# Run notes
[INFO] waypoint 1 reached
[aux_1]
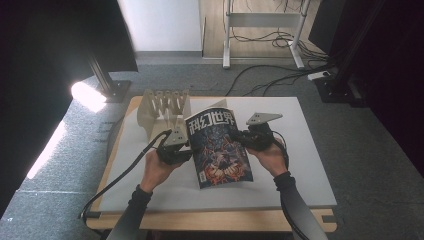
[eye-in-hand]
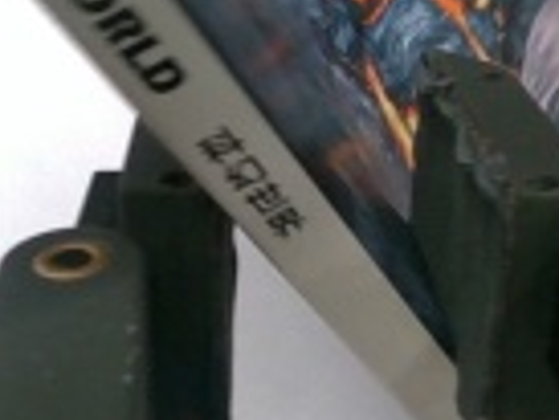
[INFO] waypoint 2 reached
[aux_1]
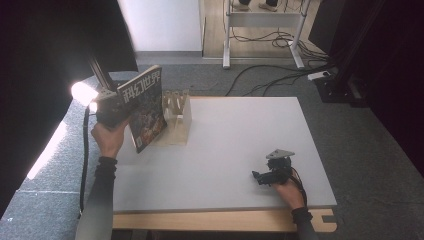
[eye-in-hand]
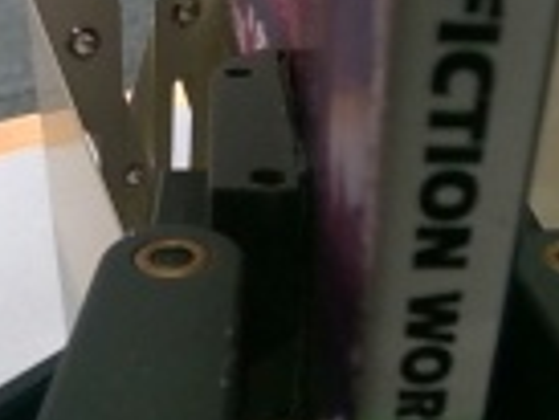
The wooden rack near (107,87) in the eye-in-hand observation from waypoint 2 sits 23 cm from the camera.
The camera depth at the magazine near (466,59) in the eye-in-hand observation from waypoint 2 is 5 cm.
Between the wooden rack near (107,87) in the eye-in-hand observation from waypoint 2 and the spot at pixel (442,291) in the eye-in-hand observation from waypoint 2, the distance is 18 cm.
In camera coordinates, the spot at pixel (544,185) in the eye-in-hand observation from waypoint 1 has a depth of 8 cm.
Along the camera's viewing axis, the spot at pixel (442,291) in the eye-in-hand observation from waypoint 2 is 6 cm out.
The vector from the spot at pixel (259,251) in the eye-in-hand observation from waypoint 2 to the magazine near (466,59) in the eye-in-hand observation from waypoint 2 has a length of 4 cm.
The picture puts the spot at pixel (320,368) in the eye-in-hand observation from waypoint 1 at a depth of 24 cm.
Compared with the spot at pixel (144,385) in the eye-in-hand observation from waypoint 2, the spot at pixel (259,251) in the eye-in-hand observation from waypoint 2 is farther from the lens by 2 cm.
